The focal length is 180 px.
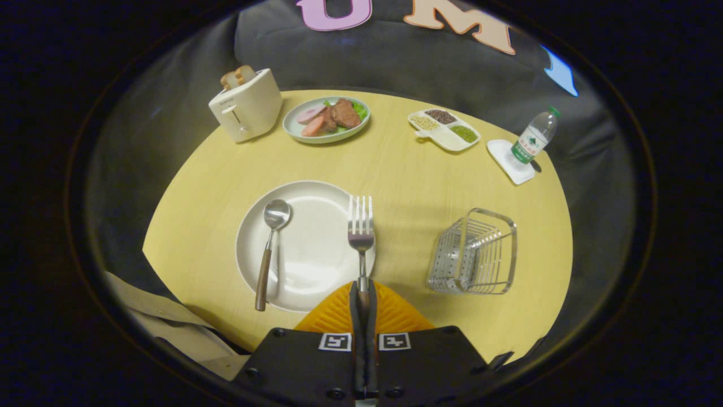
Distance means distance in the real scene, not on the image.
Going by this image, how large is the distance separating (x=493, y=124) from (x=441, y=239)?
1.920 feet

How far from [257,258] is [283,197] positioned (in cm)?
12.1

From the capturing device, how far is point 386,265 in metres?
0.257

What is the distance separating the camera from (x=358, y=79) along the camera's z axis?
1.645 ft

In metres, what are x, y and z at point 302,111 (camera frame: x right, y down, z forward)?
(-0.174, -0.315, 0.420)

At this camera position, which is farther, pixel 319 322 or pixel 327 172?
pixel 327 172

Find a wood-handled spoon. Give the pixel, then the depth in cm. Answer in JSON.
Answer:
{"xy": [264, 273], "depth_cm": 20.1}

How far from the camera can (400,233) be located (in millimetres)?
280

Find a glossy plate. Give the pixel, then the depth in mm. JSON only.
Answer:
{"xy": [308, 266], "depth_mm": 248}

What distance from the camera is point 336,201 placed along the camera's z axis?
0.286 meters

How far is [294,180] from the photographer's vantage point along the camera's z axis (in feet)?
1.068

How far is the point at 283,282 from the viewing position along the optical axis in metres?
0.233

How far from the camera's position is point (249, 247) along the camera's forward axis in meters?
0.245

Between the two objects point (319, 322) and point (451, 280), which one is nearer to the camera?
point (319, 322)

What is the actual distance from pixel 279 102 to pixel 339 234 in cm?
50.3

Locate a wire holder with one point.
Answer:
(475, 253)

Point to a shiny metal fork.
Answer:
(360, 232)

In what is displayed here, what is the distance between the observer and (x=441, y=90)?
450 mm

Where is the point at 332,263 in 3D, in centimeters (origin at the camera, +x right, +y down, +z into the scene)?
(-4.6, 8.5, 24.9)

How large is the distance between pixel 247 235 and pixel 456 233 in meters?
0.305

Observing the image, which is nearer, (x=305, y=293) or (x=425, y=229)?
(x=305, y=293)
